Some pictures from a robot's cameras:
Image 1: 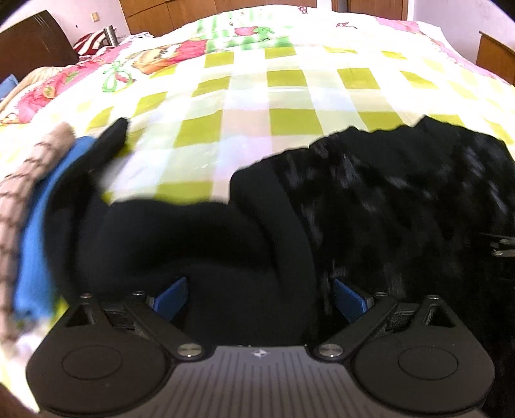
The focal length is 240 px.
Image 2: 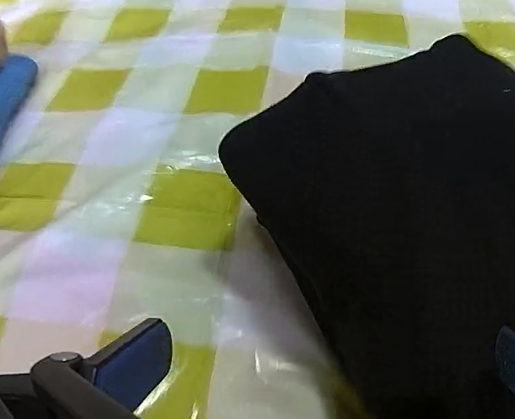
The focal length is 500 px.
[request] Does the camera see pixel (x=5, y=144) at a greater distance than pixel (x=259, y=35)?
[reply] Nope.
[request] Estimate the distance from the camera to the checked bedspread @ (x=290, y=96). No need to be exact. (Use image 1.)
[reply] 0.28 metres.
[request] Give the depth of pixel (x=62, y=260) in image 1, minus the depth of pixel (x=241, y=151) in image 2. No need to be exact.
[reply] -0.08 metres.
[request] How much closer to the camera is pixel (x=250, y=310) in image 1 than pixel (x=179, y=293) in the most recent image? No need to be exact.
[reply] 0.10 metres.
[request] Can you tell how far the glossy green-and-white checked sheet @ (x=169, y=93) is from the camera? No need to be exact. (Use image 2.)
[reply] 0.35 metres.
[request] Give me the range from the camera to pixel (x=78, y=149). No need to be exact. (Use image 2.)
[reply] 0.31 metres.
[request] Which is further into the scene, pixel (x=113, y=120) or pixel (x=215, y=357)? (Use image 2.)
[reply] Pixel (x=113, y=120).
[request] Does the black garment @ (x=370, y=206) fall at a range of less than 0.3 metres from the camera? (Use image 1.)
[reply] Yep.
